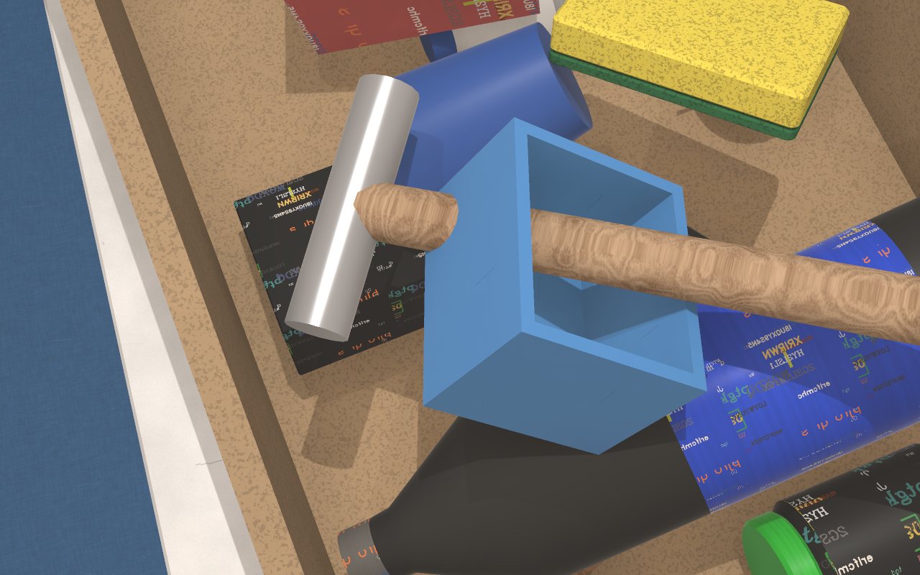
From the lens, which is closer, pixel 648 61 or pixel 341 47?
pixel 648 61

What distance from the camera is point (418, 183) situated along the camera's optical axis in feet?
1.87

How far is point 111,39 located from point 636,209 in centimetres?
22.4

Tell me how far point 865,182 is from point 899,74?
6.5 cm

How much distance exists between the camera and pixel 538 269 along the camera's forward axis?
491 millimetres

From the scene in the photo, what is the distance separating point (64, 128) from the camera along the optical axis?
5.182ft

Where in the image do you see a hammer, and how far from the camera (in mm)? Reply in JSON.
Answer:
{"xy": [564, 246], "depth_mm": 481}

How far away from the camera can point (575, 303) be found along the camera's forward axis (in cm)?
54.2

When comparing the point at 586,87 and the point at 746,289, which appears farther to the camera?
the point at 586,87

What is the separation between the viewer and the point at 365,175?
1.679 feet

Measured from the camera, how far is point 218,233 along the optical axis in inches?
27.04

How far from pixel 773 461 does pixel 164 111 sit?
15.53 inches

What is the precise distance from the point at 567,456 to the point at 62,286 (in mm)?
1135

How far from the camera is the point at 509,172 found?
1.534 ft

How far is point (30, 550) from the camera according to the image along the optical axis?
1420 millimetres

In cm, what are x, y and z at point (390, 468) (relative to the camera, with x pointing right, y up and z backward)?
(-3.6, -9.4, -64.9)

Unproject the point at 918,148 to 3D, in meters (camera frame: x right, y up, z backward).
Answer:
(0.250, 0.076, -0.678)

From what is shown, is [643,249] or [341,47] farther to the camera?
[341,47]
